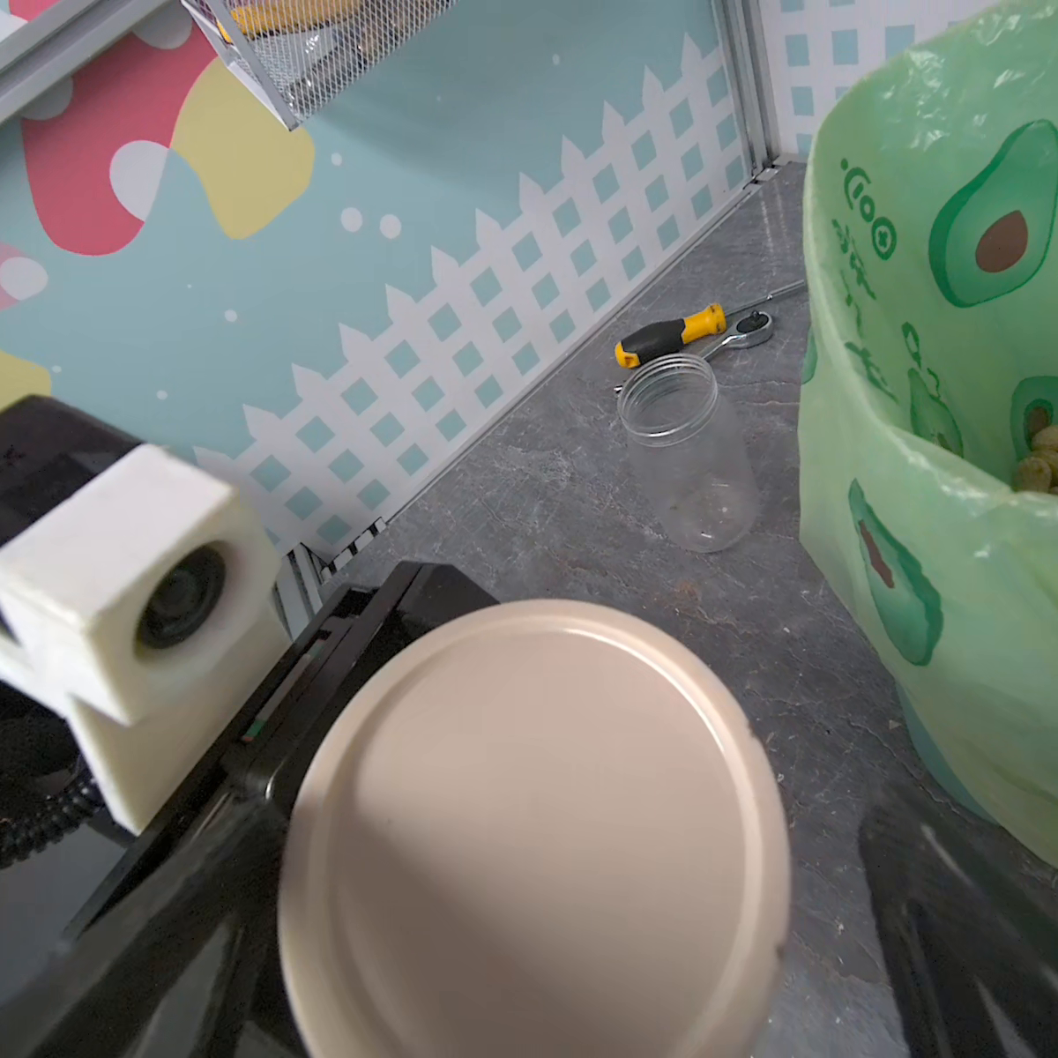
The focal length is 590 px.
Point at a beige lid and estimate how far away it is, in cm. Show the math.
Location: (532, 897)
Opposite edges: (290, 829), (786, 829)
Size in pixels = 786 - 290 = 496 px
Physical size ~ 7.9 cm
Distance from the camera = focal length * physical size / size in pixels = 590 * 7.9 / 496 = 9.4 cm
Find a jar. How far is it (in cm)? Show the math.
Location: (691, 468)
Opposite edges: (631, 469), (742, 439)
Size in pixels = sqrt((742 - 631)**2 + (469 - 439)**2) = 115 px
Physical size ~ 7.3 cm
Distance from the camera = focal length * physical size / size in pixels = 590 * 7.3 / 115 = 37.5 cm
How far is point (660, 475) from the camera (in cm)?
38.3
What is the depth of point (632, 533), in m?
0.486
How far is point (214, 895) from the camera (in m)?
0.080
